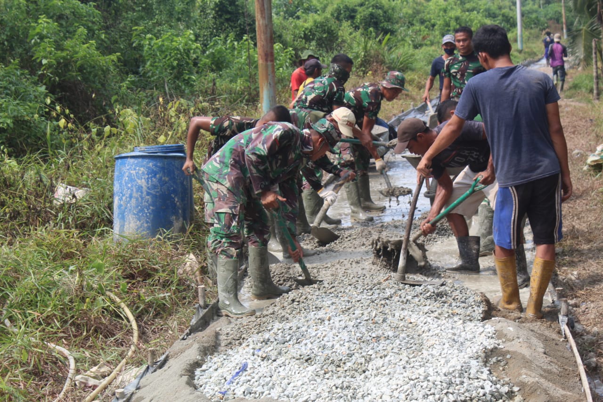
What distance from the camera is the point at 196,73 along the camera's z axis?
11.2 m

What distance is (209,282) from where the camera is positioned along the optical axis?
4984 mm

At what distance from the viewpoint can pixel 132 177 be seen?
5.45 m

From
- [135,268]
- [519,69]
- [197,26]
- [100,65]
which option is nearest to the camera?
[519,69]

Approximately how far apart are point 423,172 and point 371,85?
8.71 ft

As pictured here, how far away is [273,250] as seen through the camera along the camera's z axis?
236 inches

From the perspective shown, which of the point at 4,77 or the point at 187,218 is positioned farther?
the point at 4,77

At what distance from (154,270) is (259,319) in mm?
1374

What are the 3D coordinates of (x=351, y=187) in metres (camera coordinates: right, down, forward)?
(0.60, -0.16, 6.95)

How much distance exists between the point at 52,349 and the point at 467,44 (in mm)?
5242

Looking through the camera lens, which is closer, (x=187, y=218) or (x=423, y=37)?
(x=187, y=218)

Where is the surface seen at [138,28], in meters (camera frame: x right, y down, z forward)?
(-2.97, -3.15, 10.52)

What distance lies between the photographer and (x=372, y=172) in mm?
9750

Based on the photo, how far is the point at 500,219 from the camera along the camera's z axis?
3807mm

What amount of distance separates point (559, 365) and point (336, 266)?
7.68ft

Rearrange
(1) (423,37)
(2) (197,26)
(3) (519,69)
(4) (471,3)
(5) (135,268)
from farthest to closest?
1. (4) (471,3)
2. (1) (423,37)
3. (2) (197,26)
4. (5) (135,268)
5. (3) (519,69)

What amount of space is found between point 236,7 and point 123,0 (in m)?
7.04

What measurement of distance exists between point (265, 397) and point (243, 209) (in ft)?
5.69

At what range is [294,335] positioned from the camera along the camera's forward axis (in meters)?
3.63

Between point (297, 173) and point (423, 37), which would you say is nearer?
point (297, 173)

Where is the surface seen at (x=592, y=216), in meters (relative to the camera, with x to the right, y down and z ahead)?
(3.13, 0.17, 6.18)

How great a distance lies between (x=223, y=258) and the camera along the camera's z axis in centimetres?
427

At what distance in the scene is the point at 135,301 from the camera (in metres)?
4.52
